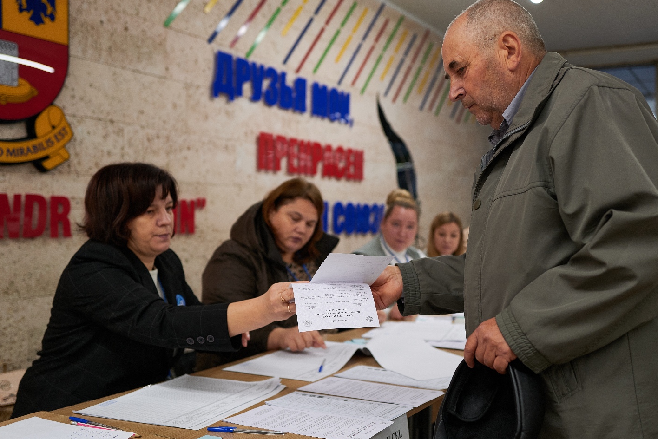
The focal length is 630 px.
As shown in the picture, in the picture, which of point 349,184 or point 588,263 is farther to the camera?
point 349,184

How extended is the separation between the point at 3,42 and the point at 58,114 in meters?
0.42

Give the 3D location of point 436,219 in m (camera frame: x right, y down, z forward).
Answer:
(0.81, 0.01, 4.75)

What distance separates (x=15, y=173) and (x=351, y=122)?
343cm

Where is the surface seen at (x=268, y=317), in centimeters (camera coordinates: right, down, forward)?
(-18, 29, 181)

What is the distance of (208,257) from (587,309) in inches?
132

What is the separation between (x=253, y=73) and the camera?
4728 mm

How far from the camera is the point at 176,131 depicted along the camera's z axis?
4044 millimetres

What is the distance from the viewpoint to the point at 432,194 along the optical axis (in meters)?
7.61

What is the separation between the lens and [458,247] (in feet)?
15.5

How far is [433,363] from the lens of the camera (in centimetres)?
235

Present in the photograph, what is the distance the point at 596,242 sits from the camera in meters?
1.18

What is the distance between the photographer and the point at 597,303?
1.17m

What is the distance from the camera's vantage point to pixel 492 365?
4.21ft

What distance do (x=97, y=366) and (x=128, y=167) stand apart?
0.71 metres

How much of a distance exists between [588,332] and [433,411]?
1480 millimetres

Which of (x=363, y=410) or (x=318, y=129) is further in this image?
(x=318, y=129)

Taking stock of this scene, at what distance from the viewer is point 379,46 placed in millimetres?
6503

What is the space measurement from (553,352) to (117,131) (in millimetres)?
3032

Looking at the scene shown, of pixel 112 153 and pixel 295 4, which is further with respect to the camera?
pixel 295 4

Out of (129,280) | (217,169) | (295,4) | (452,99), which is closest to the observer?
(452,99)

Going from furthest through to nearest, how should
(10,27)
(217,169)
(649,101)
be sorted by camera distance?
(649,101) → (217,169) → (10,27)

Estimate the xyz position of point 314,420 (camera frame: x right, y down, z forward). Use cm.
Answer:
(-4, 51, 158)
